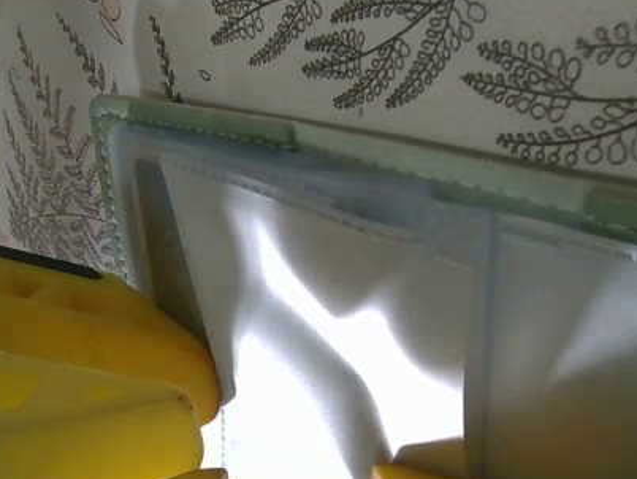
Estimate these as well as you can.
**dist the point at <13, 476> to the point at <232, 471>, in centimeters?**
5.5 centimetres.

**The point at <442, 284> to the point at <487, 429>, how far, in centimeters?**
2.0 centimetres.

**Tell me how far into the scene the point at <487, 429> sits, measured from the camera. Report lengths in centimeters.**
7.9 centimetres.

**please estimate depth for the point at <373, 191>
Report lengths in centimeters.**
8.0 centimetres.

**Find the depth of the point at <442, 284>. Report lengths in centimeters.**
7.7 centimetres.

